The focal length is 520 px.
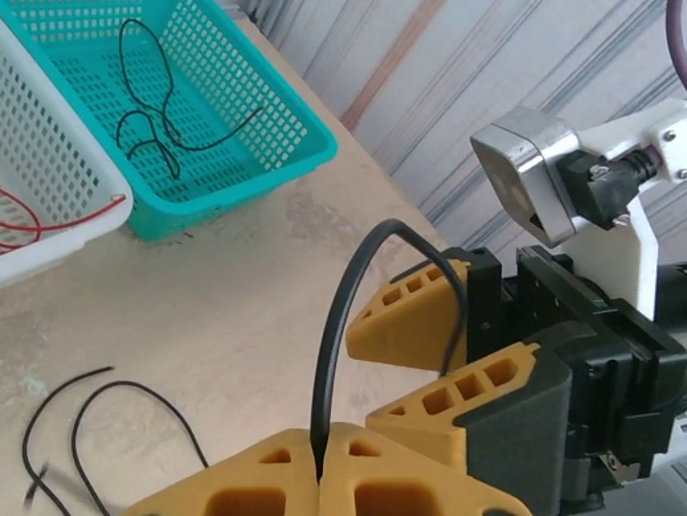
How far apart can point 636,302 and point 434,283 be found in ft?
0.26

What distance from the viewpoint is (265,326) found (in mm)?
539

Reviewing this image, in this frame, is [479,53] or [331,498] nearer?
[331,498]

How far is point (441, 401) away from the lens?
179 millimetres

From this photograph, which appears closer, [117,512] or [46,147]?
[117,512]

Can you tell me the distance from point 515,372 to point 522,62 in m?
0.64

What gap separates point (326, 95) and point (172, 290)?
536 millimetres

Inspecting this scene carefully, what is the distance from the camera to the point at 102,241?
49.3 cm

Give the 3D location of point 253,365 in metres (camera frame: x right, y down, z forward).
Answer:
(-0.089, 0.107, 0.506)

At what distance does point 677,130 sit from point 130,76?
62.9cm

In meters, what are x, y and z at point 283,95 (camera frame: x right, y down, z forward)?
(-0.071, -0.194, 0.614)

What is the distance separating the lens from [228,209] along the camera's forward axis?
59.6 cm

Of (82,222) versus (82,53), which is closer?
(82,222)

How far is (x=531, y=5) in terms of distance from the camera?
0.68 m

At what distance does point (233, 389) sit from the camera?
48.2 centimetres

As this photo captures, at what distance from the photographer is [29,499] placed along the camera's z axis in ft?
1.15

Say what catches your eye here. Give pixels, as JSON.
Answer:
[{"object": "black cable", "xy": [330, 331]}]

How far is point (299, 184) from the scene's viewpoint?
692mm
